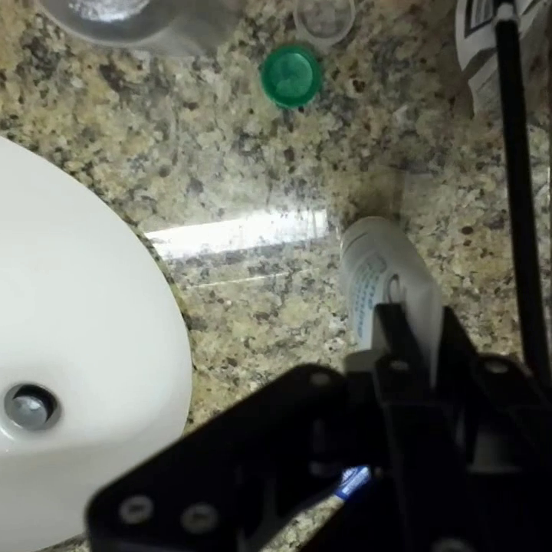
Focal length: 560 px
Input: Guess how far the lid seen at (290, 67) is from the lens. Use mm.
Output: 296 millimetres
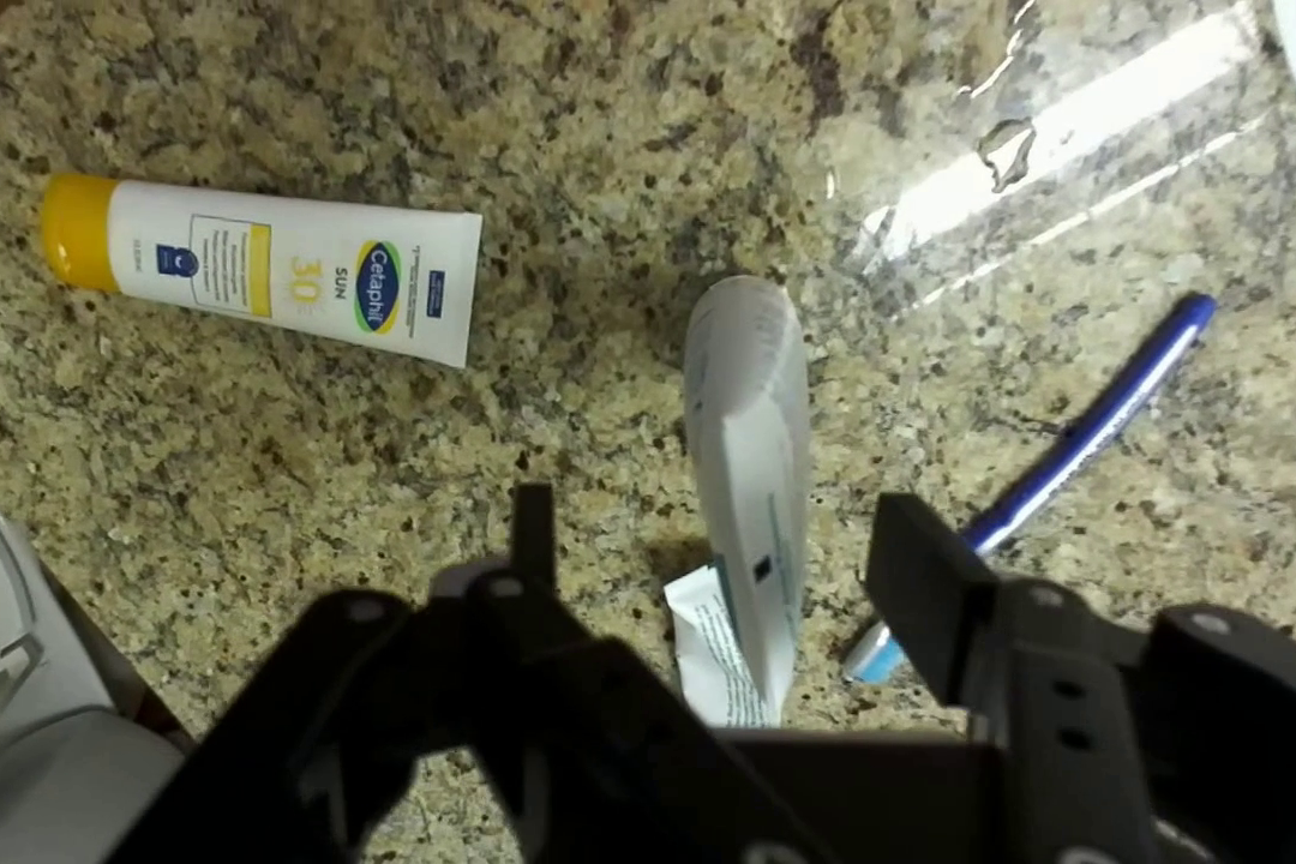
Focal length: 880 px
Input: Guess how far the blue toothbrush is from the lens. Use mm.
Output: 353 millimetres
